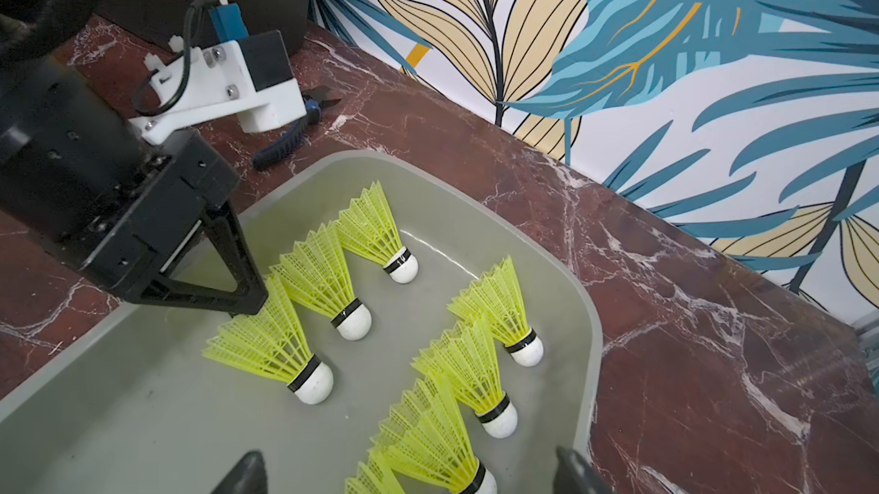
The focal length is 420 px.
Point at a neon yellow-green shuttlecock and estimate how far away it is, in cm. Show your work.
Pixel: (491, 300)
Edge pixels: (477, 280), (541, 357)
Apparent size = sqrt((541 - 477)^2 + (357 - 280)^2) = 100 px
Real size: about 7.9 cm
Depth = focal length * real size / apparent size = 420 * 7.9 / 100 = 33.2 cm
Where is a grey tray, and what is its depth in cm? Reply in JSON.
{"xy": [70, 482], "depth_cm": 22.4}
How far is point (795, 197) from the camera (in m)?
0.50
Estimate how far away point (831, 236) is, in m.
0.51
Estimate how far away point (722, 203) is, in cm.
54.0
